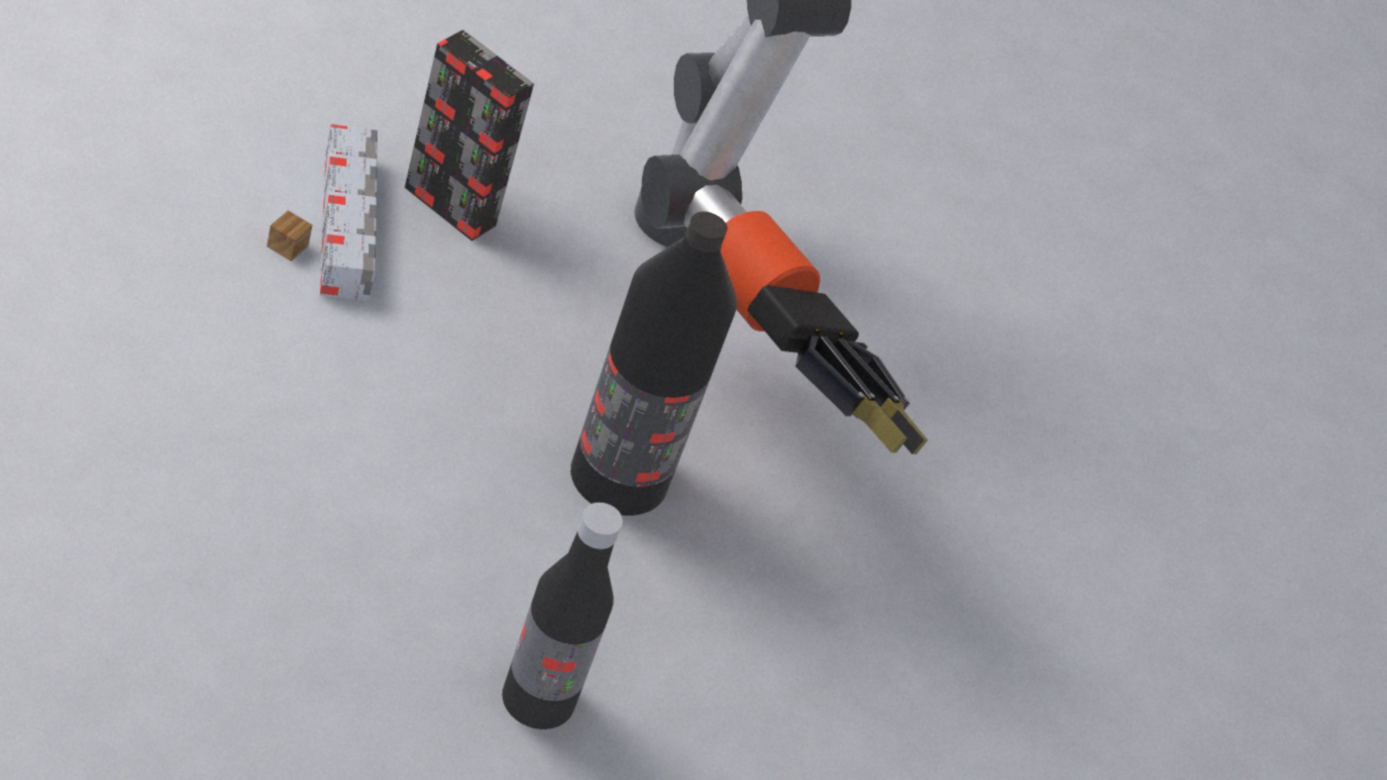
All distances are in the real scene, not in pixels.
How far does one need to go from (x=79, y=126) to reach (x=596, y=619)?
2.525ft

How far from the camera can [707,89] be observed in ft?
7.220

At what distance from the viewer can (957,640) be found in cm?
209.6

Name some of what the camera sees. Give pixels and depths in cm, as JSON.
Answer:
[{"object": "bottle", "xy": [564, 626], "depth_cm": 182.8}]

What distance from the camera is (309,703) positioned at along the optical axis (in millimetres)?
1887

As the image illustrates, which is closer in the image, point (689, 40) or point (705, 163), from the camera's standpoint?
point (705, 163)

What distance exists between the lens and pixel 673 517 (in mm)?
2109

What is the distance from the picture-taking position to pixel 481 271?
7.389ft

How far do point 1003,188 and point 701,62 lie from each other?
1.500 feet

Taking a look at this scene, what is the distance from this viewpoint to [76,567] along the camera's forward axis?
75.50 inches

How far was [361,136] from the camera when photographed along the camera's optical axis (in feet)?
7.464

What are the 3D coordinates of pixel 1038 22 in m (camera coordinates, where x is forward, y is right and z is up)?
(2.741, 0.390, 0.415)

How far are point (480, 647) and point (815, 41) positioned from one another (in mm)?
926

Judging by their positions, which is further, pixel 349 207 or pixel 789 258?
pixel 349 207

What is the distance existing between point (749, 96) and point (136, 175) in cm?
57.8

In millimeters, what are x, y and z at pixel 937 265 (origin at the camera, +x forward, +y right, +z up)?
(2419, 243, 124)

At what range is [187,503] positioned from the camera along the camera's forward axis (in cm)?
198.8
